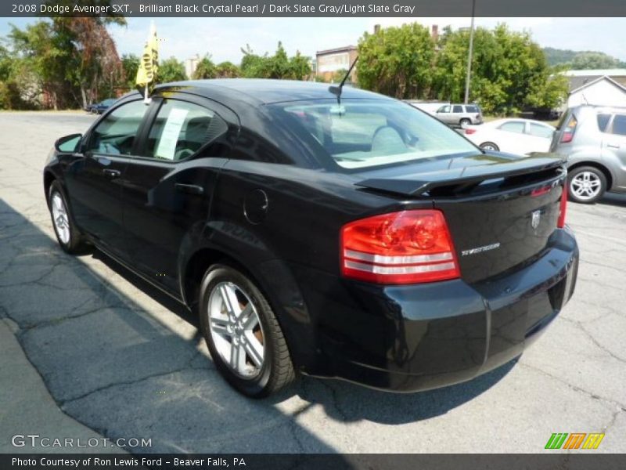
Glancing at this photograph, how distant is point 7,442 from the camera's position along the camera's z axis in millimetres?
2174

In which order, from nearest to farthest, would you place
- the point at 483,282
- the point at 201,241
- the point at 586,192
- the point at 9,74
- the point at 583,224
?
1. the point at 483,282
2. the point at 201,241
3. the point at 583,224
4. the point at 586,192
5. the point at 9,74

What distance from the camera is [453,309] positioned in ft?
6.10

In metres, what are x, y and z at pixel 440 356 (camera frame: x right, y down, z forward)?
(0.50, 0.48, 1.89)

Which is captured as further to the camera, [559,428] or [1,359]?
[1,359]

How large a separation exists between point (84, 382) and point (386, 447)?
163cm

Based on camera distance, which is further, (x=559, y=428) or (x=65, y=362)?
(x=65, y=362)

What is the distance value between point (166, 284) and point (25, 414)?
99cm

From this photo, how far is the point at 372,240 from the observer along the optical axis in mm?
1862

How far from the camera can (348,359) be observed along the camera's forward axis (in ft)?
6.48

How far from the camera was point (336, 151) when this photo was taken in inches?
94.3

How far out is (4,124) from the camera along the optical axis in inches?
910

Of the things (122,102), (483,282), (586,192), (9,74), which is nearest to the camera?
(483,282)

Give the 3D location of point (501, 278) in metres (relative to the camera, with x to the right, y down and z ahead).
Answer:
(0.82, 0.19, 2.10)

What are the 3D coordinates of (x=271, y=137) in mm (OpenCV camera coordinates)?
(-199, -472, 2348)

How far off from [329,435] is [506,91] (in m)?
50.3

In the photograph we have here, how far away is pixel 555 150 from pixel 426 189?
25.5ft

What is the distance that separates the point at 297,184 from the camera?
2104 mm

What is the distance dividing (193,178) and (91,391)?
1.24m

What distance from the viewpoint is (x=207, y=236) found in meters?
2.47

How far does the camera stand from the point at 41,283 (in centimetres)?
393

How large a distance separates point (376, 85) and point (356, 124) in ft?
169

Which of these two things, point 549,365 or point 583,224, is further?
point 583,224
